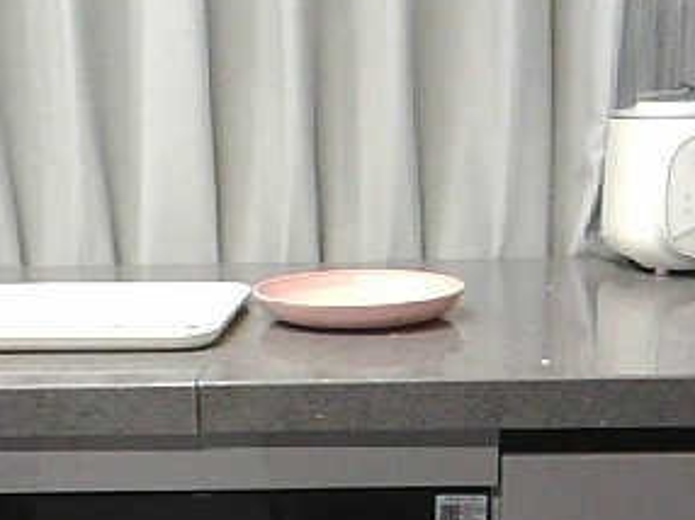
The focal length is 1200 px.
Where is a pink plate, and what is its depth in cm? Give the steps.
Pixel: (300, 304)
Opposite edges: (258, 300), (458, 300)
Size in pixels = 458 - 258 = 200 px
True size ≈ 17.9 cm
Distance = focal length * true size / size in pixels = 1200 * 17.9 / 200 = 107.4 cm
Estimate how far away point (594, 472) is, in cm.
91.7
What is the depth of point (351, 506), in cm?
93.9
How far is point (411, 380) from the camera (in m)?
0.90
